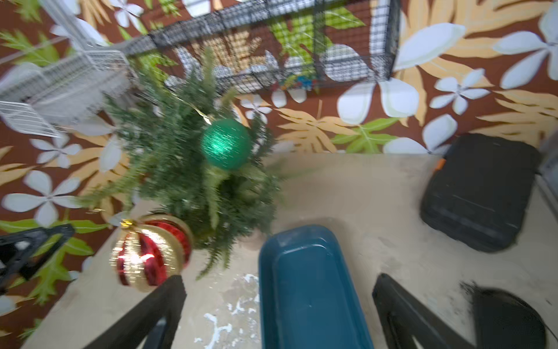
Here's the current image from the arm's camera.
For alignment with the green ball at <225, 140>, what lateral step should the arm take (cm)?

left by 5.9

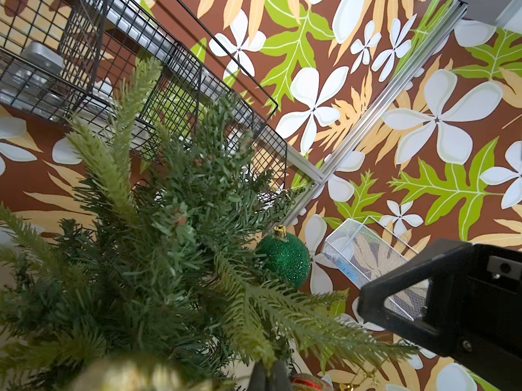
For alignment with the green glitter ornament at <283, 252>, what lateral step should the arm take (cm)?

right by 1.4

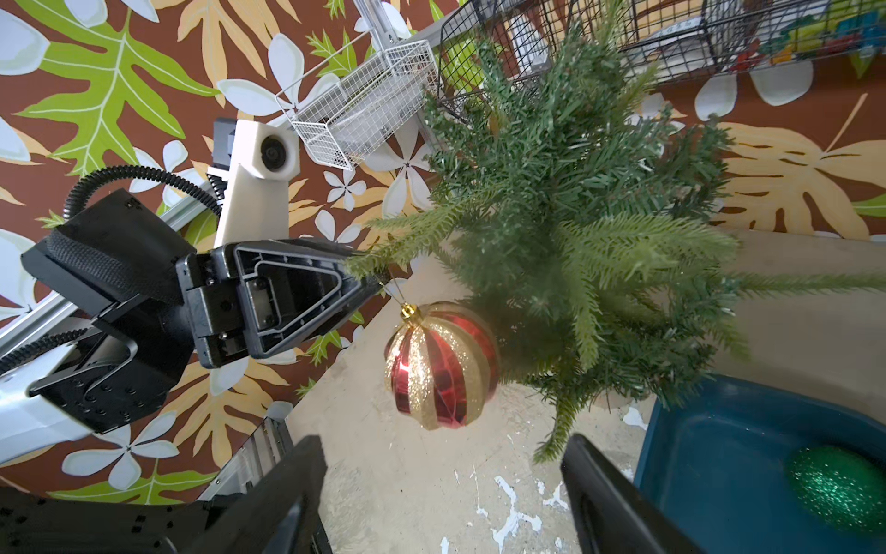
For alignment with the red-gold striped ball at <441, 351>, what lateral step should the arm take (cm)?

left by 0.1

